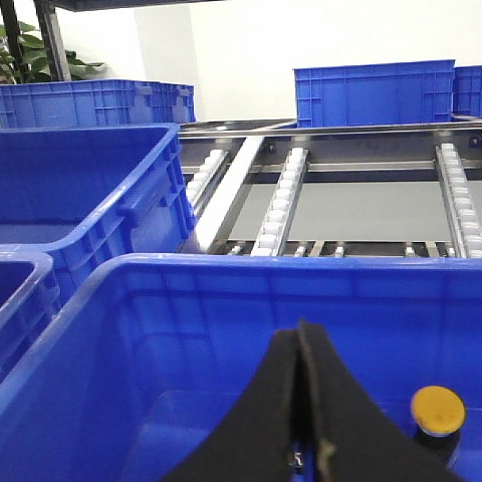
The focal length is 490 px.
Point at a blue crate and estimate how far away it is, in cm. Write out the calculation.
Pixel: (411, 92)
Endpoints: (296, 98), (450, 90)
Size in pixels = sqrt((450 - 296)^2 + (98 - 90)^2) = 154 px
True size ≈ 42.7 cm
Distance from the camera = focal length * true size / size in pixels = 490 * 42.7 / 154 = 135.9 cm
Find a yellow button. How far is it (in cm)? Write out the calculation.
Pixel: (438, 409)
Endpoints: (427, 431), (448, 389)
Size in pixels = sqrt((448 - 427)^2 + (431 - 389)^2) = 47 px
True size ≈ 3.7 cm
Distance from the camera = focal length * true size / size in pixels = 490 * 3.7 / 47 = 38.6 cm
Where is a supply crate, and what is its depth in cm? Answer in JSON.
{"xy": [85, 196], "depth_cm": 79.6}
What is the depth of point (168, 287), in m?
0.429
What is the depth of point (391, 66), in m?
1.364
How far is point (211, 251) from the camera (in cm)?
71.8
